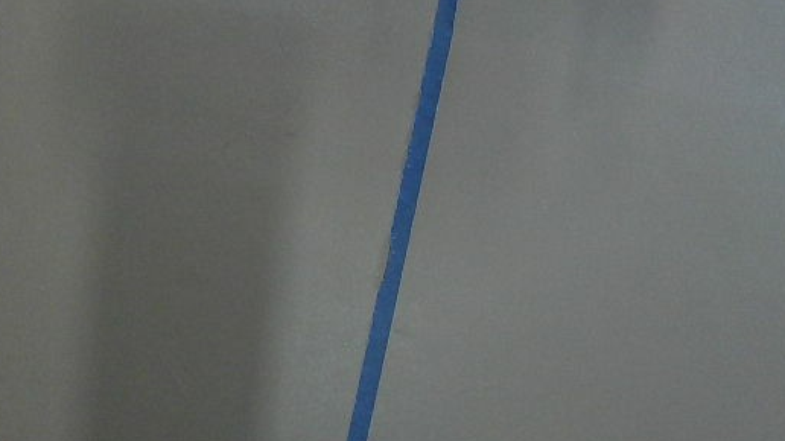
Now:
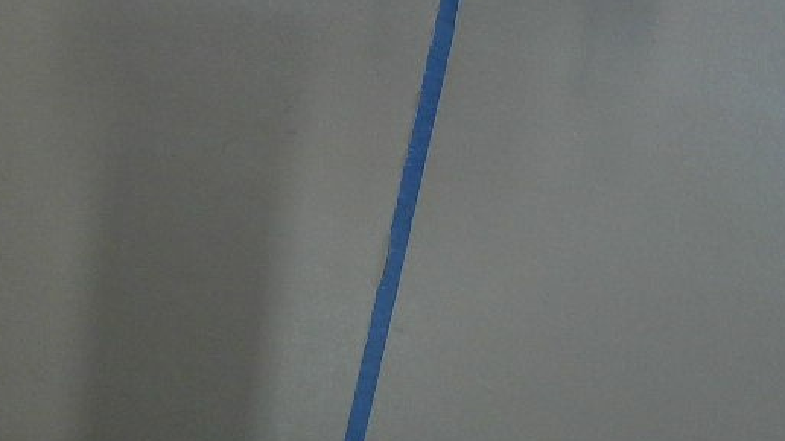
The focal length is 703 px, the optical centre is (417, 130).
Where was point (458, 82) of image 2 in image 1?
[458, 83]
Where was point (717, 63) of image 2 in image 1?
[717, 61]
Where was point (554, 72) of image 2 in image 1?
[554, 72]
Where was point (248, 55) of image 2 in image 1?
[247, 58]
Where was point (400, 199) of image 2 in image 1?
[401, 201]
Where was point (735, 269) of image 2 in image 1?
[737, 268]
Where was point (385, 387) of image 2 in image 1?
[387, 388]
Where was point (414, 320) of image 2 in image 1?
[415, 321]
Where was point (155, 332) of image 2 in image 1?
[157, 335]
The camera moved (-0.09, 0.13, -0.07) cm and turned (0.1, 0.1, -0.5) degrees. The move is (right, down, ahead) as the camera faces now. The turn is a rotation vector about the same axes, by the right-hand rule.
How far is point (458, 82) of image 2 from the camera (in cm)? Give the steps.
In image 1: (458, 83)
Lens distortion: small
With the camera's turn undone = (458, 83) rotated by (-0.1, -0.1, 0.5) degrees = (457, 85)
Shift in y = 85 - 82 = 3 px, too small to triangulate
Depth by eye ≈ 34.6 cm
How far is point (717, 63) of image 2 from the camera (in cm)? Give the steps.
In image 1: (717, 61)
Lens distortion: small
With the camera's turn undone = (717, 61) rotated by (-0.1, -0.1, 0.5) degrees = (716, 65)
Shift in y = 65 - 63 = 2 px, too small to triangulate
Depth by eye ≈ 35.0 cm
